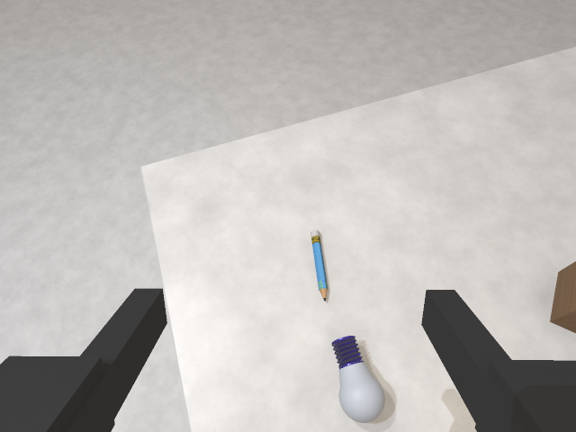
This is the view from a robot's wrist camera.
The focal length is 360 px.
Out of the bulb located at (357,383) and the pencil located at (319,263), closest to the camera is the bulb.
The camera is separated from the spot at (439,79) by 1.64 metres.
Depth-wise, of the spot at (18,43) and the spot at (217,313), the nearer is the spot at (217,313).
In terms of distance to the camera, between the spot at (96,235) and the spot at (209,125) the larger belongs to the spot at (209,125).
